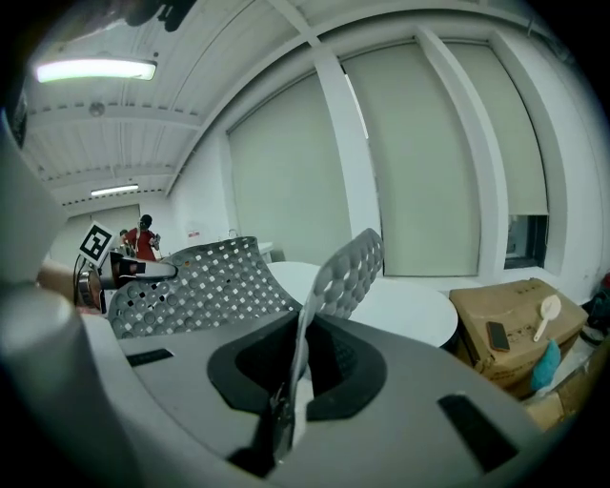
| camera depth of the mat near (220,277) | 0.3 meters |
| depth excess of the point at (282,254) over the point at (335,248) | 0.3 meters |
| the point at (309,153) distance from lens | 1.2 meters |
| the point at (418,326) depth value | 0.5 meters |
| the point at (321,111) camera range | 1.0 meters |
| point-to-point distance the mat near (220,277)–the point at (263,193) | 1.5 meters |
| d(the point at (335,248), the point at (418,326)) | 0.9 meters |
